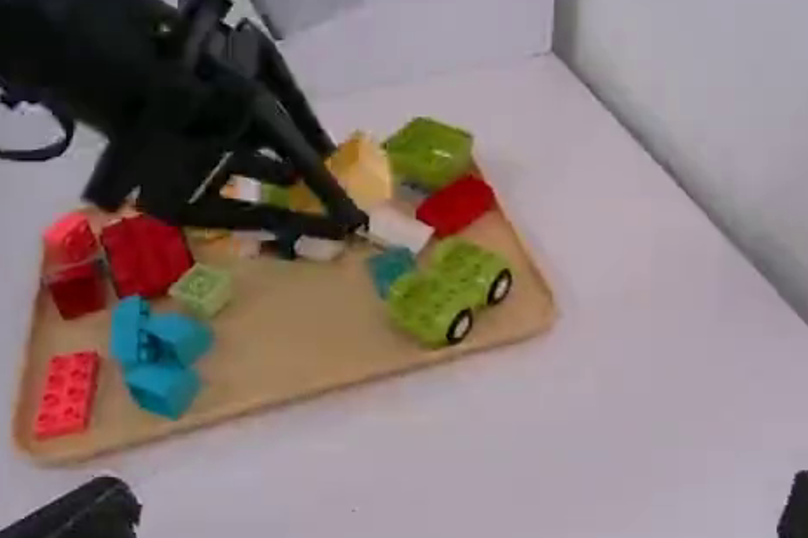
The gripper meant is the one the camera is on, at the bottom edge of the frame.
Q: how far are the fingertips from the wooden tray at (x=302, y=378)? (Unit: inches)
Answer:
It measures 16 in.
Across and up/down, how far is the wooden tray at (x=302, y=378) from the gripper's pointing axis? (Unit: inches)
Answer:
Move 4 in to the left and 8 in down.
